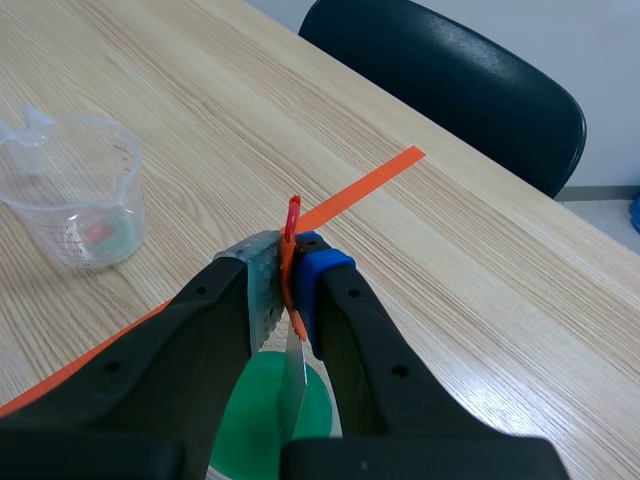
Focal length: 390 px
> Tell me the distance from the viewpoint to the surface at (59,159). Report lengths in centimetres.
29 cm.
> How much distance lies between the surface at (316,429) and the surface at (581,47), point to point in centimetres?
117 cm.
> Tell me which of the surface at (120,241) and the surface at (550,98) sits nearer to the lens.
The surface at (120,241).
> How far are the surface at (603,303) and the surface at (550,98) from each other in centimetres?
24 cm.
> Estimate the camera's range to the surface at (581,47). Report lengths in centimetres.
99 cm.
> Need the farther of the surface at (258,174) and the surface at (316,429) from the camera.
The surface at (258,174).
